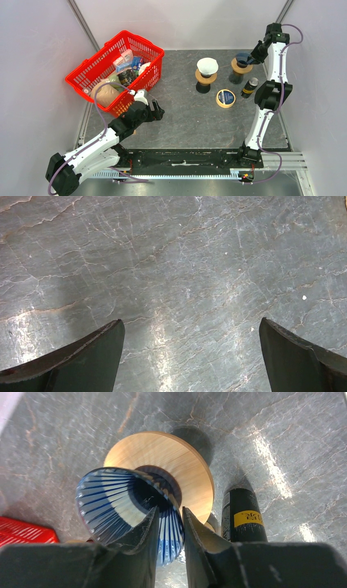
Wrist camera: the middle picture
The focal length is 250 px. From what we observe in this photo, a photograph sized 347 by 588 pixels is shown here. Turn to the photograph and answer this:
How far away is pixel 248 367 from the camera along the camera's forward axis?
288 mm

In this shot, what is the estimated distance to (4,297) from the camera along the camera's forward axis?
0.21 meters

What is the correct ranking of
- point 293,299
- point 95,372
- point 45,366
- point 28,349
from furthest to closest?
point 293,299, point 28,349, point 95,372, point 45,366

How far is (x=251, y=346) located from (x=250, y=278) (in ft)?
0.27

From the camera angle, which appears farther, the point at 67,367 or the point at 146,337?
the point at 146,337

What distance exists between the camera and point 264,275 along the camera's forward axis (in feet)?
0.99

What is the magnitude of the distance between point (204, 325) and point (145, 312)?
6.7 centimetres

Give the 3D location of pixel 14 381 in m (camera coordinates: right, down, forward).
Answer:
(-0.039, 0.022, 0.063)

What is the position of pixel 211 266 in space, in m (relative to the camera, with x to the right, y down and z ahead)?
(0.043, -0.031, 0.276)

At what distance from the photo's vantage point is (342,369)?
0.07 meters

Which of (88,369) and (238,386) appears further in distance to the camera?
(238,386)

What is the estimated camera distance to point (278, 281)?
0.31 metres

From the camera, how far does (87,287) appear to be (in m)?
0.23

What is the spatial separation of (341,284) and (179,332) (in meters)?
0.27

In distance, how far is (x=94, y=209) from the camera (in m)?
0.23

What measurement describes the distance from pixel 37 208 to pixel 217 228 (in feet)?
0.58

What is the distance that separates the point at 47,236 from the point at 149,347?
13.6 centimetres

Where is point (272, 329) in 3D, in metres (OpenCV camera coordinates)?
(0.050, 0.018, 0.120)

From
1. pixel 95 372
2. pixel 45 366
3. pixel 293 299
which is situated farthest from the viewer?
pixel 293 299

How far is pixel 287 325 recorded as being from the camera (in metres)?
0.31

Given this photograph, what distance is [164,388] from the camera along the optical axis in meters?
0.25

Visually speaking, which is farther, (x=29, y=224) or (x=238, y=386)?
(x=238, y=386)

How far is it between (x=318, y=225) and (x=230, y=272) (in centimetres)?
17.2
